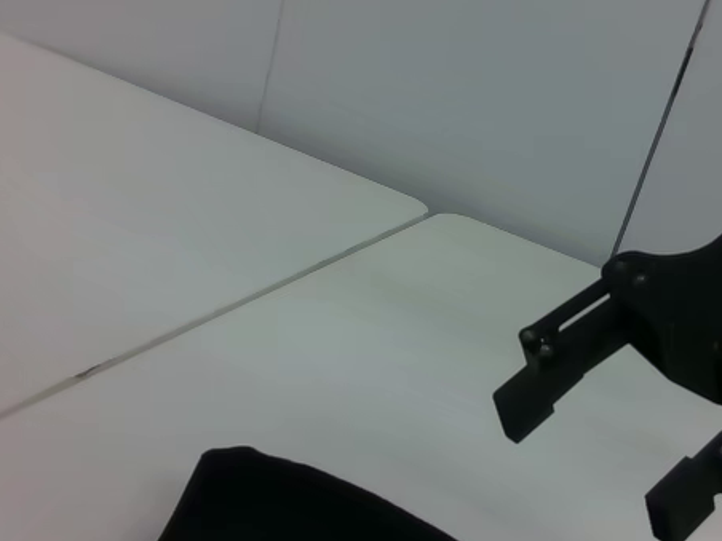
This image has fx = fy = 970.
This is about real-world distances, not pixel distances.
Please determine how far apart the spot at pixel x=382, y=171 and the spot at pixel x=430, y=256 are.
approximately 190 mm
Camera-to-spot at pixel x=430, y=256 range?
approximately 795 mm
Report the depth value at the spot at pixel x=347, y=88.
approximately 950 mm
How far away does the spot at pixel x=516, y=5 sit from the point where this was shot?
approximately 865 mm
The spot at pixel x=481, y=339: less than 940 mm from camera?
yes
